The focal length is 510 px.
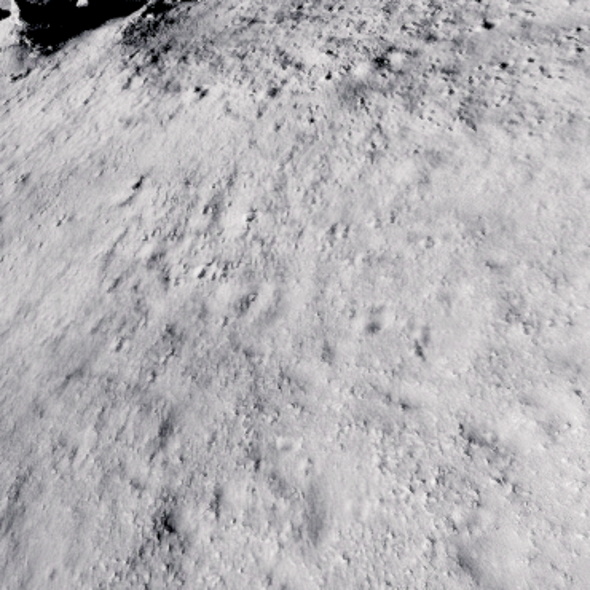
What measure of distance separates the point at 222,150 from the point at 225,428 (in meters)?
13.6

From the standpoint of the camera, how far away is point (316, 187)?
17.2 meters

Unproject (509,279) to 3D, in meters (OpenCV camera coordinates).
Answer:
(4.48, -0.26, 11.98)

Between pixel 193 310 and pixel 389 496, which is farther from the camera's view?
pixel 193 310

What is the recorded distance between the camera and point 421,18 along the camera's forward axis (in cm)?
2435

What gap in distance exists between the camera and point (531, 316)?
36.3 ft

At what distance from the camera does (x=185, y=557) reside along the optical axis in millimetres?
8898

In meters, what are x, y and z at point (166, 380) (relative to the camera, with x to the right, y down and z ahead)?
(-3.32, 2.20, 12.61)

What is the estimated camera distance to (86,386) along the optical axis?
1310cm

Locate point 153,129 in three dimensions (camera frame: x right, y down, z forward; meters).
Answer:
(-7.05, -8.06, 25.02)

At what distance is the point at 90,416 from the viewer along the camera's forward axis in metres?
12.2

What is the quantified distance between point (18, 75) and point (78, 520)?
145 ft

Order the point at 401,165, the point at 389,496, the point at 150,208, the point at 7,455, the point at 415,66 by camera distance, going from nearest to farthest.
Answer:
the point at 389,496
the point at 7,455
the point at 401,165
the point at 150,208
the point at 415,66

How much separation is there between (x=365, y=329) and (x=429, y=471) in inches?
151

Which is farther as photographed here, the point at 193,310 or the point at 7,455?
the point at 193,310

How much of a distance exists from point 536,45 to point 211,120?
1260 cm

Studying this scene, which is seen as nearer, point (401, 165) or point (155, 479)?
point (155, 479)

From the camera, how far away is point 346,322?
1247cm

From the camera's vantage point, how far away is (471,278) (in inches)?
486

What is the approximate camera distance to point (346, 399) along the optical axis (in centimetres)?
1080

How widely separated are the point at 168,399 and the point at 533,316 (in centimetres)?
809

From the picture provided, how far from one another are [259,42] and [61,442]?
2575 centimetres

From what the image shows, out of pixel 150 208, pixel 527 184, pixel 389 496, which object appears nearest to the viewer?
pixel 389 496
